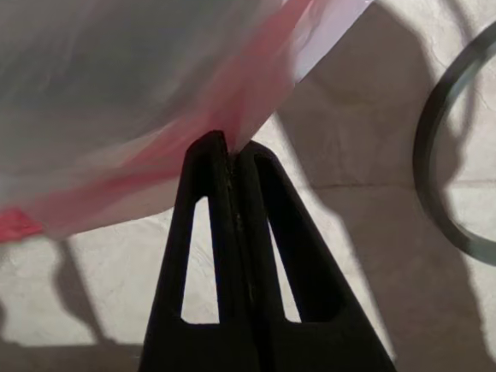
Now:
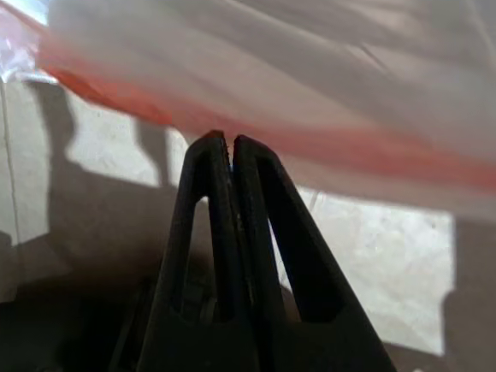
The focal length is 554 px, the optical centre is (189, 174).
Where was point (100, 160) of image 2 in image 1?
[35, 334]
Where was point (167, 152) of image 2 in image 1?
[94, 311]
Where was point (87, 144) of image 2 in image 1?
[19, 322]
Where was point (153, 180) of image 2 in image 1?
[89, 339]
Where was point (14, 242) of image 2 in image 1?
out of view
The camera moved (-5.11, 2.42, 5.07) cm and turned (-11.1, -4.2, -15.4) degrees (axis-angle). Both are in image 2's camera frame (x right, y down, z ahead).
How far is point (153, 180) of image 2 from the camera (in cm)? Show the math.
Same point in image 1: (89, 339)
Lens distortion: small
Corrected for the turn = (89, 339) rotated by (11.1, 4.2, 15.4) degrees = (108, 202)
Disparity in x = 108 - 153 = -45 px
Pixels from centre = 108 - 189 = -81 px
Depth = (focal length * move right - pixels from centre * move ahead) / disparity = (554 * (-5.11) - (-81) * 5.07) / (-45) = (-2830.94 - (-410.67)) / (-45) = -2420.27 / (-45) = 53.8 cm
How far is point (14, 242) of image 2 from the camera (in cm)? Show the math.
Same point in image 1: out of view, so can't triangulate
Estimated depth: about 64.8 cm
